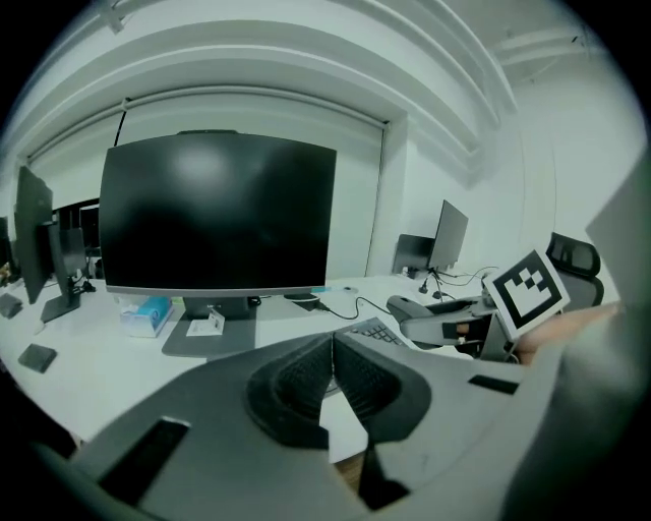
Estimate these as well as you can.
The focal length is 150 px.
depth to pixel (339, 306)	20 in
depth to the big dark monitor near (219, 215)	9 in
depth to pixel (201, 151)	8 in
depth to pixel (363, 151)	33 in
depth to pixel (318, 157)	11 in
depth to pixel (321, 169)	11 in
